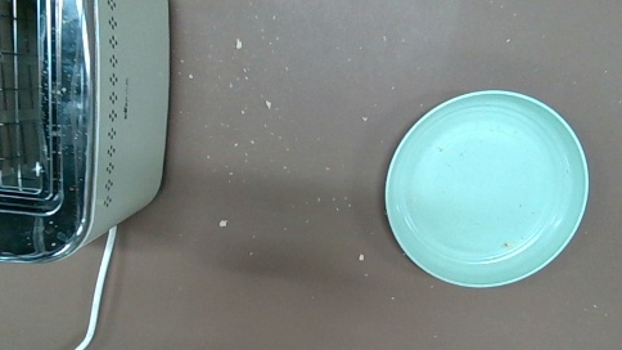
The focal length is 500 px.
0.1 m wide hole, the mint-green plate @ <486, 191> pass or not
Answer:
nope
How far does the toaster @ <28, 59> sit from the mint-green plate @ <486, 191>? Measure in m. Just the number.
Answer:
0.427
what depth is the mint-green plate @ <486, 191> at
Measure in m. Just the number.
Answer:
0.508
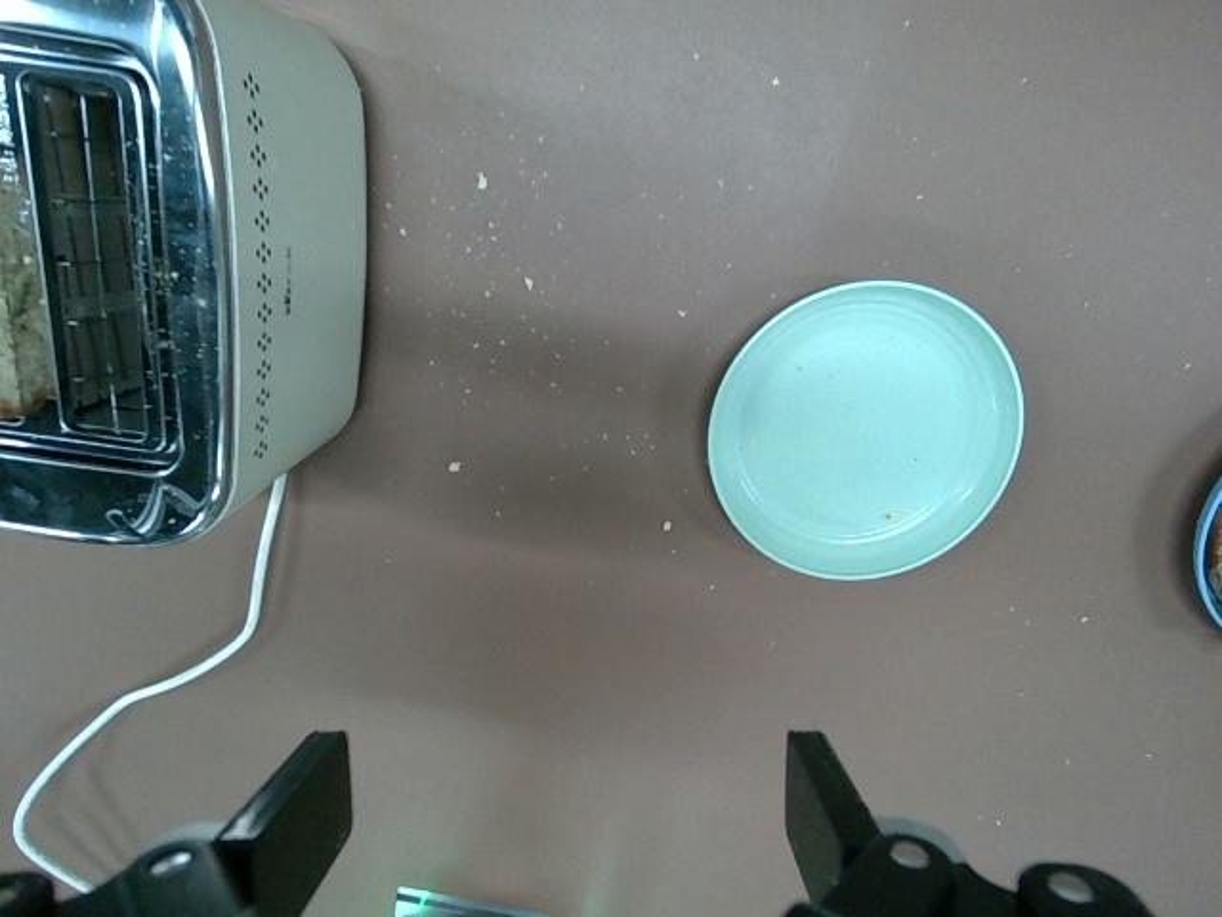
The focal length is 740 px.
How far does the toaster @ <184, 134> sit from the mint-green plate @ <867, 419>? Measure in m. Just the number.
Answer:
0.398
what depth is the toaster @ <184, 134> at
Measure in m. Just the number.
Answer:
0.272
